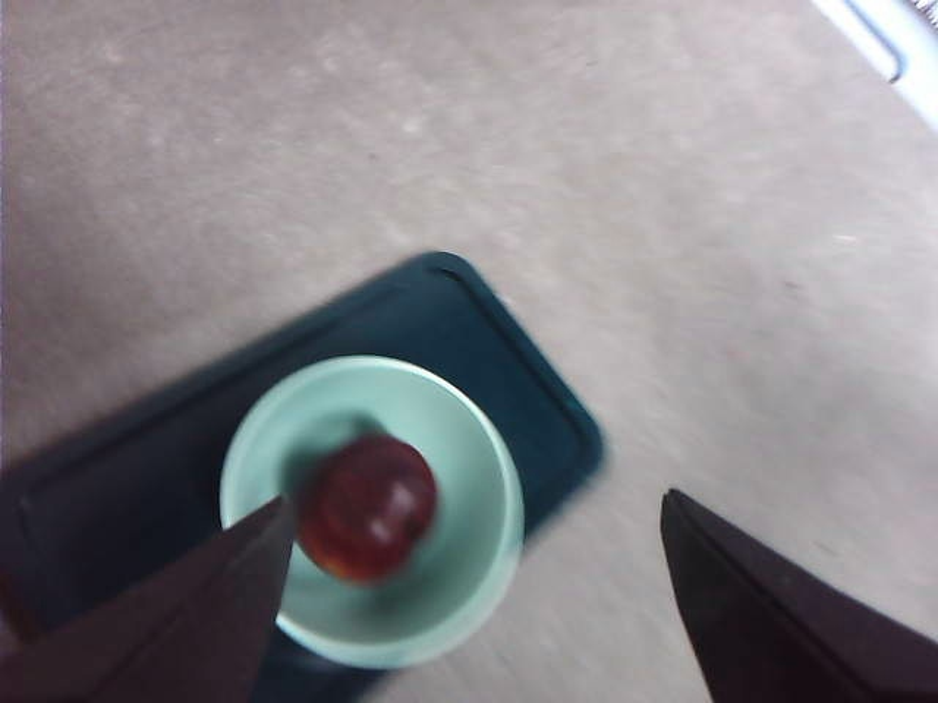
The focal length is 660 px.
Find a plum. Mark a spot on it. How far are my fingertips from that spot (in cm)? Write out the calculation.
Where the fingertips would meet: pixel (485, 512), depth ≈ 12.3 cm
Plum: pixel (368, 506), depth ≈ 28.6 cm
Forward = object depth - fingertip depth = 28.6 - 12.3 = 16.3 cm
Right of the fingertips ≈ -4.9 cm
Down from the fingertips ≈ 3.7 cm
Distance = sqrt(forward^2 + right^2 + down^2) = sqrt(16.3^2 + (-4.9)^2 + 3.7^2) = 17.4 cm
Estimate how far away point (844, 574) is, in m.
0.418
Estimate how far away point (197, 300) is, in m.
0.340
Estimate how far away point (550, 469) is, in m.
0.371
